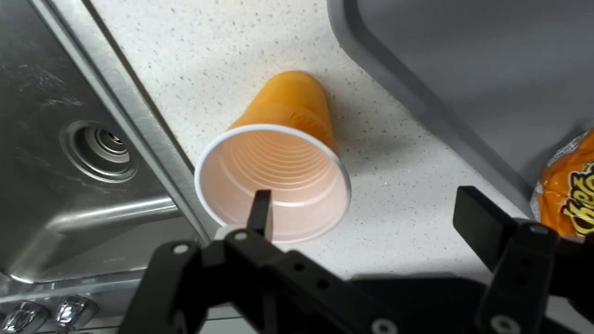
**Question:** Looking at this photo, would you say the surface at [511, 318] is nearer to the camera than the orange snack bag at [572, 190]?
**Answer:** yes

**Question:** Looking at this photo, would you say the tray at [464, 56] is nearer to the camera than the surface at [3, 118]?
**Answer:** yes

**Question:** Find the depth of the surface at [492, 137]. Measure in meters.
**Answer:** 0.294m

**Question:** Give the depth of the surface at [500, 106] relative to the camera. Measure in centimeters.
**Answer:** 27.7cm

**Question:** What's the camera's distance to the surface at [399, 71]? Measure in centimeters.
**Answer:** 26.0cm

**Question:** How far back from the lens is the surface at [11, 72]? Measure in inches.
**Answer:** 17.5in

